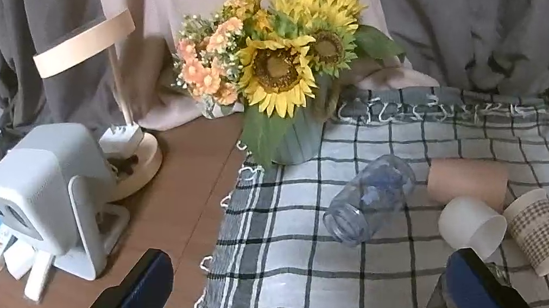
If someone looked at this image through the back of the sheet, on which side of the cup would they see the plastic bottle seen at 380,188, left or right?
Right.
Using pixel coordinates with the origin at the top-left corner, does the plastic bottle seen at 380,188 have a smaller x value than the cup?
Yes.
